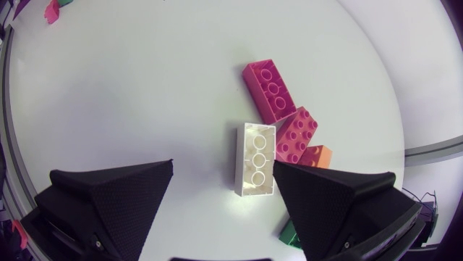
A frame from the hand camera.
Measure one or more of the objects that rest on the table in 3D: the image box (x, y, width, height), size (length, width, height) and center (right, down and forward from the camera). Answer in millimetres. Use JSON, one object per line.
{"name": "pink toy brick", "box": [242, 59, 55, 66], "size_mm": [64, 38, 23], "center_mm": [37, -40, 165]}

